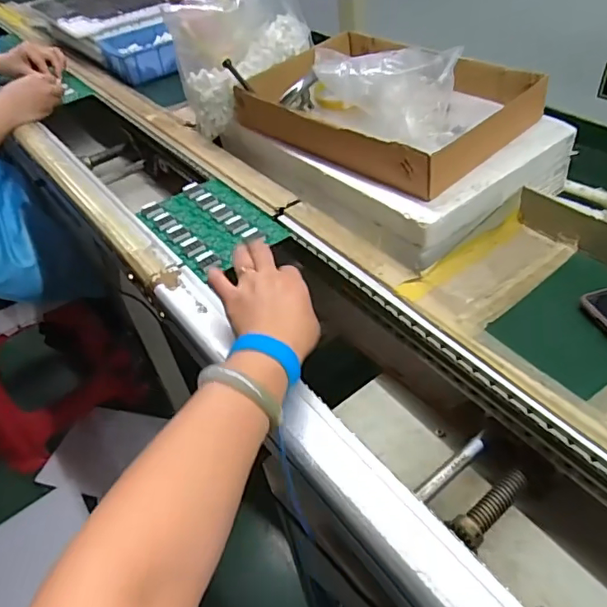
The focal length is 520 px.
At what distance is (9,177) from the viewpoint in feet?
3.552

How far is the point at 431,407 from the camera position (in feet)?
1.849

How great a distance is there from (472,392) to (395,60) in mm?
406

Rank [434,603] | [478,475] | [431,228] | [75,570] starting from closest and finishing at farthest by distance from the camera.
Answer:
[75,570] → [434,603] → [478,475] → [431,228]

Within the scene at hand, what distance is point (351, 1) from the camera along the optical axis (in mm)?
905

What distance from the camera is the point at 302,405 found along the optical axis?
457mm

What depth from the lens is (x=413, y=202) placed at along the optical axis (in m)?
0.586

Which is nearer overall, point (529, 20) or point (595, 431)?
point (595, 431)

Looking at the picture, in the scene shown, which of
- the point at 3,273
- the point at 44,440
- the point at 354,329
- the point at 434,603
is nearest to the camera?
the point at 434,603

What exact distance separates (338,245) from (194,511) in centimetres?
36.1

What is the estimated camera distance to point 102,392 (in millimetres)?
1418

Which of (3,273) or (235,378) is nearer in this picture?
(235,378)

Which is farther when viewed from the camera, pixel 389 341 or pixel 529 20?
pixel 529 20

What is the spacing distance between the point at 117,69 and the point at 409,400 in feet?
2.884

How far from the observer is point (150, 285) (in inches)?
23.27

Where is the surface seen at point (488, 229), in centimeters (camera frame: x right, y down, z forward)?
(21.3, -8.5, 59.4)

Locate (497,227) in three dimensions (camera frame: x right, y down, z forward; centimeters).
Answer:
(22.5, -8.8, 60.1)

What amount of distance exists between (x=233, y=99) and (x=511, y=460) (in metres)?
0.600

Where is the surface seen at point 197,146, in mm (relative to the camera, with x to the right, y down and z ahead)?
(-165, -244, 812)

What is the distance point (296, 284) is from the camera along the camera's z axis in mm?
485

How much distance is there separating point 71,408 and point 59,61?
85.9cm

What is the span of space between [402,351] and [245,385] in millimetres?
257

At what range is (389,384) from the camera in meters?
0.597
